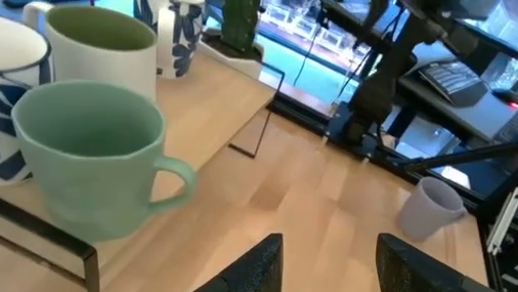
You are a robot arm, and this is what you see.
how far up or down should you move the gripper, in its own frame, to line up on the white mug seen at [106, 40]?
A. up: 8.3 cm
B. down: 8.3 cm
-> A
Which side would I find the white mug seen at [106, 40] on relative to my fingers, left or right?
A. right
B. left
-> B
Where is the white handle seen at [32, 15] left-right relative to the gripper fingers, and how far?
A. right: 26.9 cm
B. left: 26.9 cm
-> B
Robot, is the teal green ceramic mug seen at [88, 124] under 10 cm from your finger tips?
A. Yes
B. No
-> B
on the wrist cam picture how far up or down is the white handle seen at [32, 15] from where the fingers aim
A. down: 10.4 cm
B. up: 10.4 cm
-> B
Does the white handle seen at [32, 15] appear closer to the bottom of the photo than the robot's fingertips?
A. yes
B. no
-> B
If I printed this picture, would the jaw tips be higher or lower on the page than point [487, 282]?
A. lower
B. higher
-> B
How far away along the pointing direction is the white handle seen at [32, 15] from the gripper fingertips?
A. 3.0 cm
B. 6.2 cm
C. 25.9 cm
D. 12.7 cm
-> C
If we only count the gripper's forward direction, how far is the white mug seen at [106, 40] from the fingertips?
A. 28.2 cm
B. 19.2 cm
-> A
